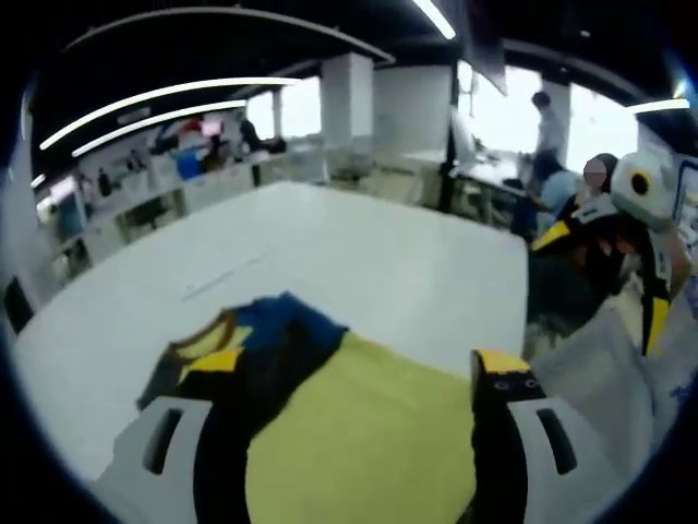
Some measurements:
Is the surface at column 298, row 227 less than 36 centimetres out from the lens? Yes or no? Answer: No.
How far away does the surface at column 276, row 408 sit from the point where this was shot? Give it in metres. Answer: Roughly 0.222 metres from the viewpoint.
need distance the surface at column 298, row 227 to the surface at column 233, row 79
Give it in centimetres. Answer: Roughly 533.1 centimetres.
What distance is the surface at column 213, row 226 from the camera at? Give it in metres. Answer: Depth: 0.699 metres.
